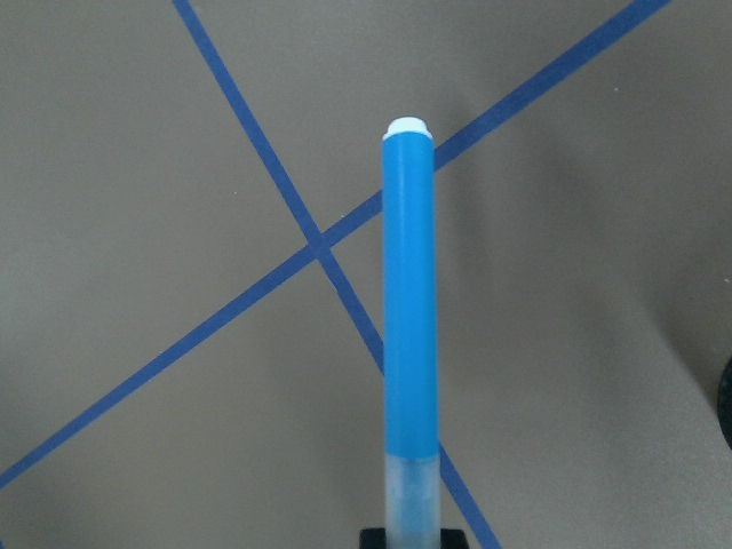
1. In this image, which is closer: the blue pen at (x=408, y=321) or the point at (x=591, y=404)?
blue pen at (x=408, y=321)
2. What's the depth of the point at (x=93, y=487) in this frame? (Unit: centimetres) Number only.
40.3
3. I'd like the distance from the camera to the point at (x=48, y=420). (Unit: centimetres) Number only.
41.9
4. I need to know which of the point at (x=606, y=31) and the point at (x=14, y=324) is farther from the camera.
point at (x=14, y=324)
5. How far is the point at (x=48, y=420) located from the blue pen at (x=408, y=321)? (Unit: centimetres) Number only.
39.4
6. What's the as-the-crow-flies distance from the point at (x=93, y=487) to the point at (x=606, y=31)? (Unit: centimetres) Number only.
45.3
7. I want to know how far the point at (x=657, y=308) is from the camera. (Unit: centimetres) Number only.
24.4
